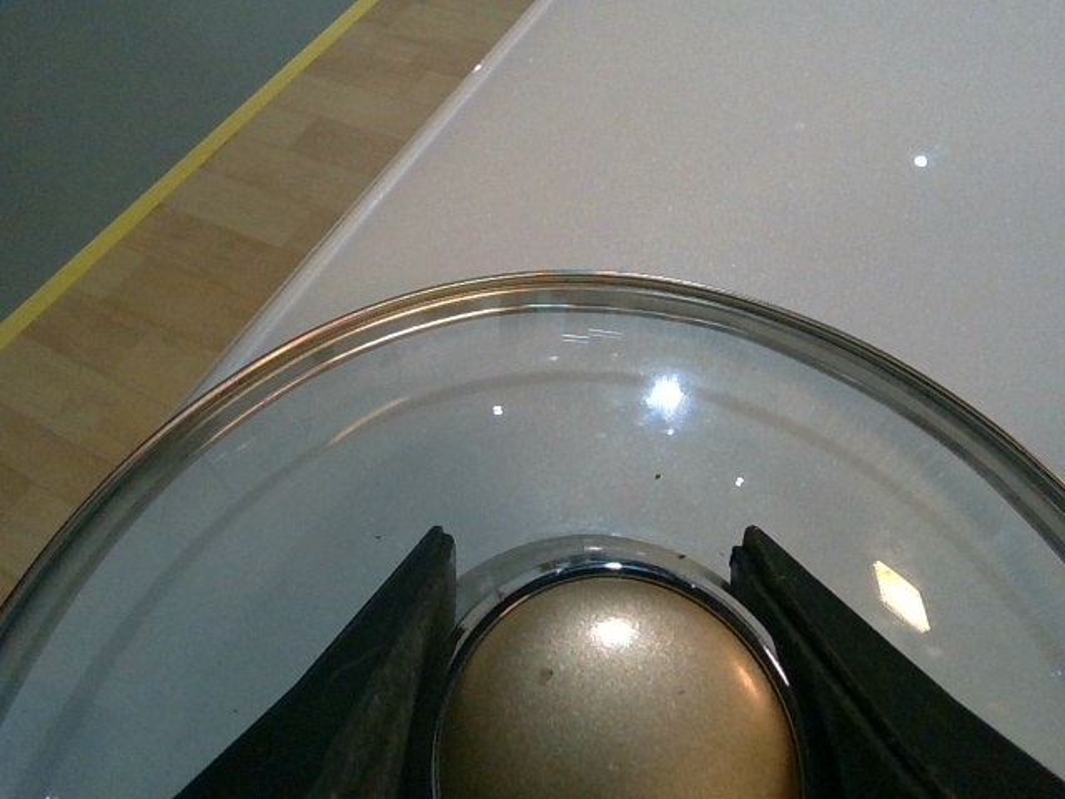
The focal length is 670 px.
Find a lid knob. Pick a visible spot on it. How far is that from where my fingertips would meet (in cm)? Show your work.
Where the fingertips would meet: pixel (589, 549), depth ≈ 10.2 cm
Lid knob: pixel (616, 708), depth ≈ 7.5 cm
Forward = object depth − fingertip depth = 7.5 − 10.2 = -2.7 cm
Right of the fingertips ≈ 0.1 cm
Down from the fingertips ≈ 1.3 cm
Total distance = √(forward² + right² + down²) = √((-2.7)² + 0.1² + 1.3²) = 3.0 cm
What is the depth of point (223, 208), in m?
1.425
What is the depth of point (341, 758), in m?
0.059
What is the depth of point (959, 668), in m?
0.149
